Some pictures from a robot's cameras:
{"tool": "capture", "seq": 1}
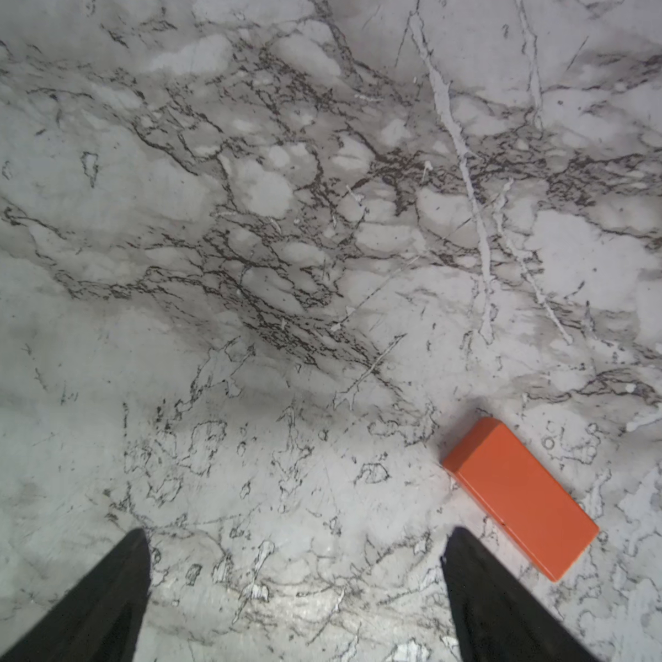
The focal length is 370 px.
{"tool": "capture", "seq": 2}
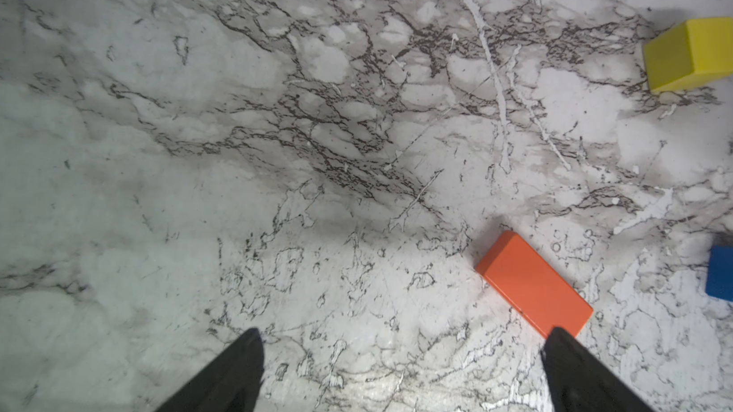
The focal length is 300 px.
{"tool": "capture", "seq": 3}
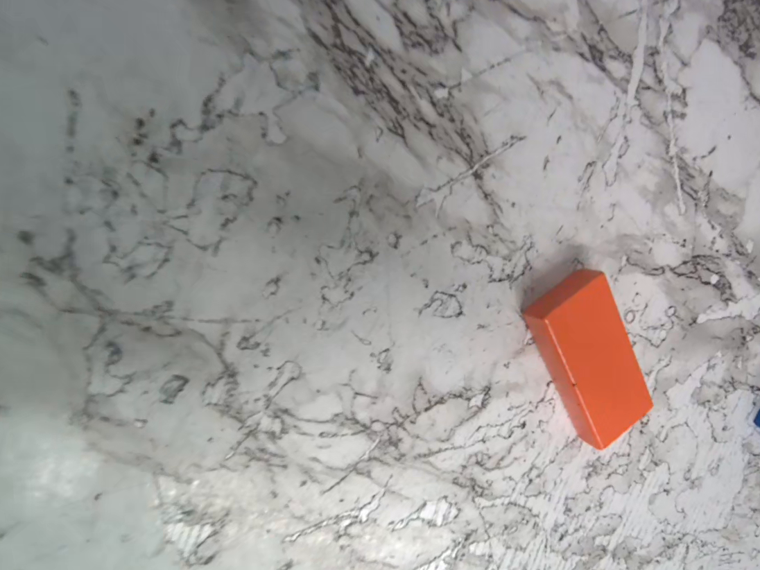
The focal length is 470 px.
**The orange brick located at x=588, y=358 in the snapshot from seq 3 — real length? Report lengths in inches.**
2.5

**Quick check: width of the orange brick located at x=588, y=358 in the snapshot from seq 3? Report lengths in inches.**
1.3

